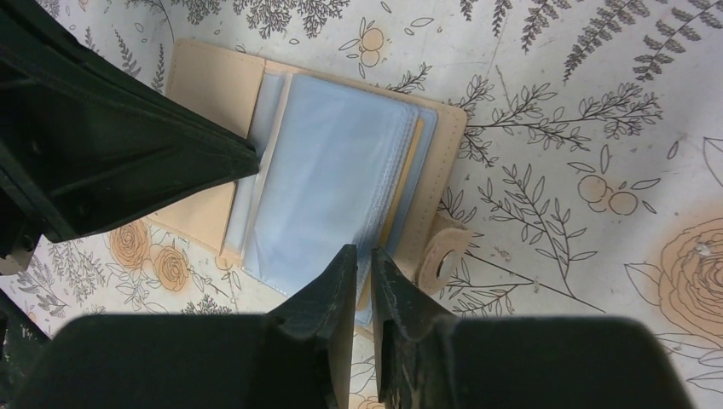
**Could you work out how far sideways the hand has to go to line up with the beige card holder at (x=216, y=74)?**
Left: 7.8 cm

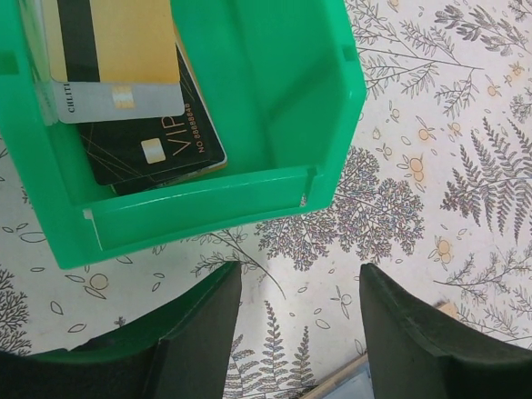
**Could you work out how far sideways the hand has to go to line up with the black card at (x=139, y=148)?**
Left: 7.5 cm

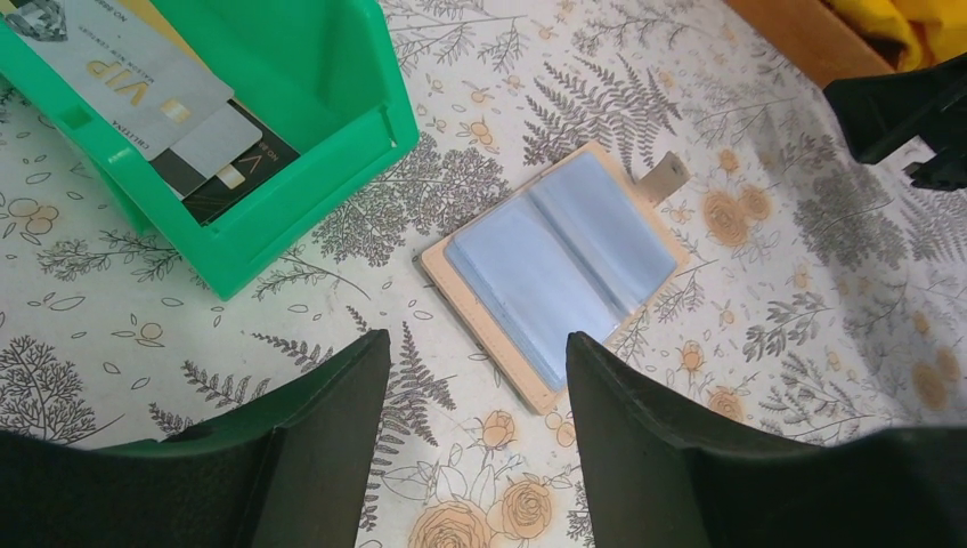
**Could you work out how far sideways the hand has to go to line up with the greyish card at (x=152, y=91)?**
Left: 15.1 cm

